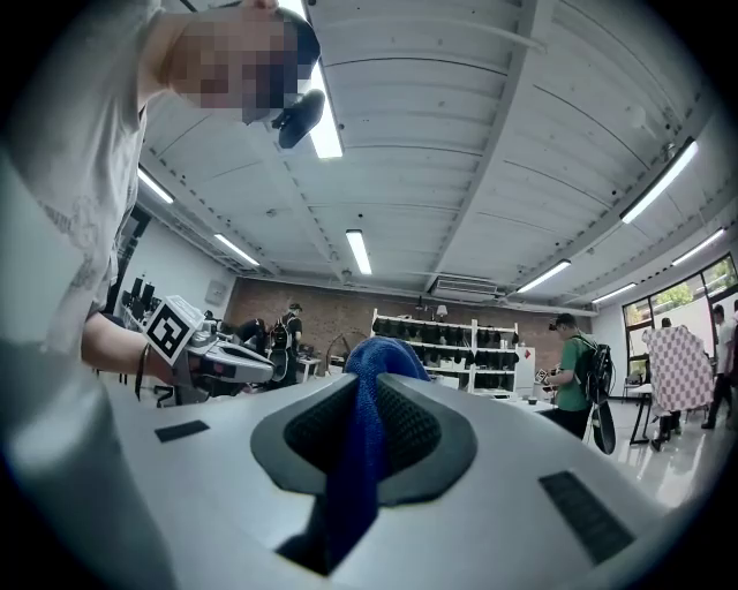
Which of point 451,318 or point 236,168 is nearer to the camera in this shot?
point 236,168

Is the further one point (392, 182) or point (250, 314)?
point (250, 314)

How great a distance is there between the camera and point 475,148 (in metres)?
1.153

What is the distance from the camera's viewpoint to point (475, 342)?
311.6cm

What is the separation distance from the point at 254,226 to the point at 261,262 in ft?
4.617

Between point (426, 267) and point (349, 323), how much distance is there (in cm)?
220.2

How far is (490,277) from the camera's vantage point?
11.034ft

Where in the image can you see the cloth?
(360, 438)

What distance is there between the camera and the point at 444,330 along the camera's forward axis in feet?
10.852

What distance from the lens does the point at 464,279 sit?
3.385m

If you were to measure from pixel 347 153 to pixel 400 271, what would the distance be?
8.625 ft

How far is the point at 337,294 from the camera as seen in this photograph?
4461 millimetres

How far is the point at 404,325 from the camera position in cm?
342.7

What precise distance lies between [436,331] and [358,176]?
118.83 inches

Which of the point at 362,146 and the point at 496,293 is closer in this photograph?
the point at 362,146

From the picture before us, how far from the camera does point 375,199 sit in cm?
202.9

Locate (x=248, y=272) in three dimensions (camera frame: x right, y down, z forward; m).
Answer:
(-3.763, -0.519, 4.793)

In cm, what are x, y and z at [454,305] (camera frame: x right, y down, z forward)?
(209.6, 41.1, 399.3)
